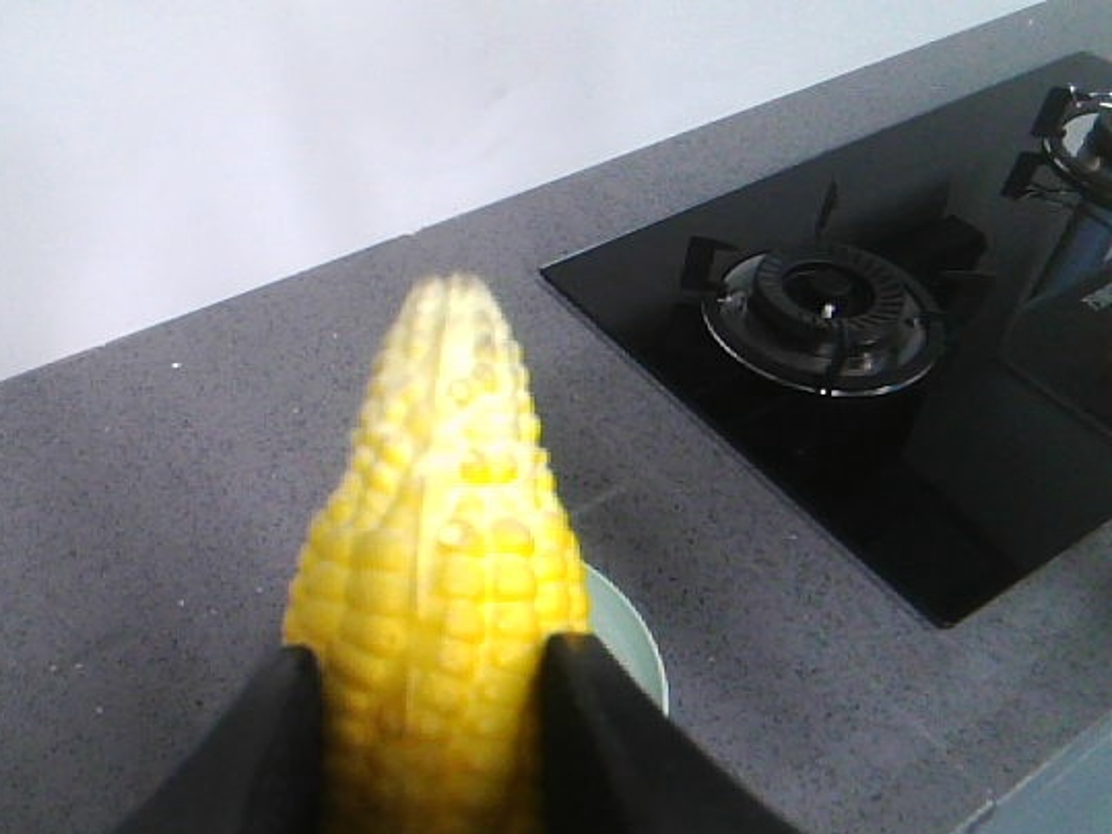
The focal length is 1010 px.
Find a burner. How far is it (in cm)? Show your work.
Location: (826, 318)
Edge pixels: (706, 318), (939, 318)
Apparent size = 939 − 706 = 233 px
Real size ≈ 17.3 cm
Distance from the camera = focal length × real size / apparent size = 1010 × 17.3 / 233 = 75.0 cm
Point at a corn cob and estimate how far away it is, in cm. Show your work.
Location: (440, 572)
Edge pixels: (285, 633), (549, 633)
Apparent size = 549 − 285 = 264 px
Real size ≈ 3.1 cm
Distance from the camera = focal length × real size / apparent size = 1010 × 3.1 / 264 = 11.9 cm
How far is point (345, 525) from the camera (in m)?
0.12
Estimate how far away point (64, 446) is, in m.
0.70
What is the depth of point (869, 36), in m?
1.04
